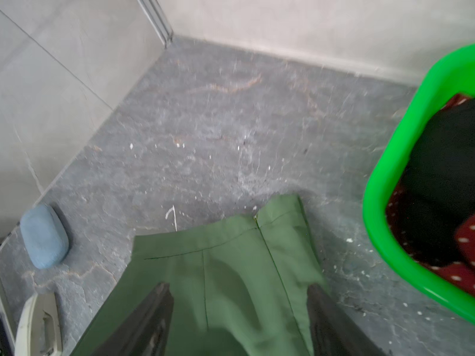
Lining up the fingers on the black skirt at (474,154) means moving them 21.4 centimeters right and 2.4 centimeters up.
Along the tool axis, the black skirt at (474,154) sits beyond the tool tip by 11.2 centimeters.
